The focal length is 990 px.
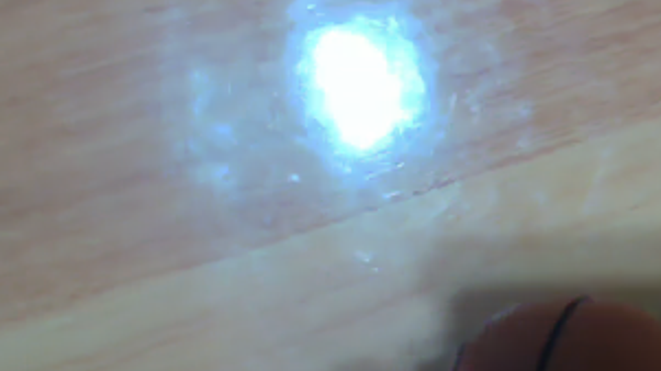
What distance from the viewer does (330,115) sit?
1.177 feet

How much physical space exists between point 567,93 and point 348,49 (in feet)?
0.27

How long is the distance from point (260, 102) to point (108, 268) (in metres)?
0.08

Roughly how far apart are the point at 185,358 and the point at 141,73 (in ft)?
0.34

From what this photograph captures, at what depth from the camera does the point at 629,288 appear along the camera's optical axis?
1.153ft

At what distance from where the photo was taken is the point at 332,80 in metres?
0.36

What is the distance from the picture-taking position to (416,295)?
35.7 centimetres

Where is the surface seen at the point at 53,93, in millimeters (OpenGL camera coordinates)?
(-99, 33, -365)

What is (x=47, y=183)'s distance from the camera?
1.198 ft

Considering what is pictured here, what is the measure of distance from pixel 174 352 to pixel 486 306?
0.372 feet

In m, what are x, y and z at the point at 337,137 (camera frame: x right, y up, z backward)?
(0.002, 0.017, -0.358)

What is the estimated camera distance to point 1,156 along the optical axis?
0.37 m

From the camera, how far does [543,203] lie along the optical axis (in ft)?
1.16

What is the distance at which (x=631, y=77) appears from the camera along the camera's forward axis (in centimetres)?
35.1

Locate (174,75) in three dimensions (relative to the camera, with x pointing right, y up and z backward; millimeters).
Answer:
(-56, 40, -362)

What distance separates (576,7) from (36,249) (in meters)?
0.21

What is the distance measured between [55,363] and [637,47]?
23.8 centimetres

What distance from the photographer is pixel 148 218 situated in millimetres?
363
